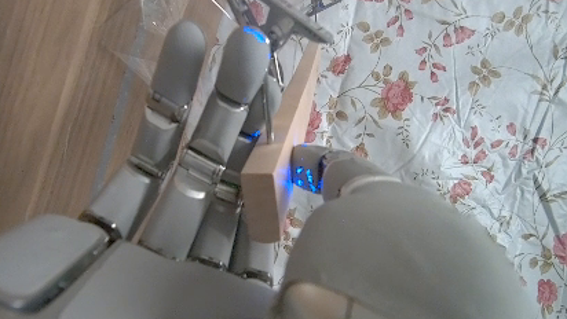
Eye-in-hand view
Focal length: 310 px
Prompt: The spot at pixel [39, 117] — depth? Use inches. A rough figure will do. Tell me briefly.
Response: Approximately 8 inches.

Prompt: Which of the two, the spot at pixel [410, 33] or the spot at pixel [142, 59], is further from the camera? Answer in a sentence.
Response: The spot at pixel [410, 33] is further.

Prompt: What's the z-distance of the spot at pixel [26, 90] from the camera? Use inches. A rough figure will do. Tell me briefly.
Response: Around 7 inches.

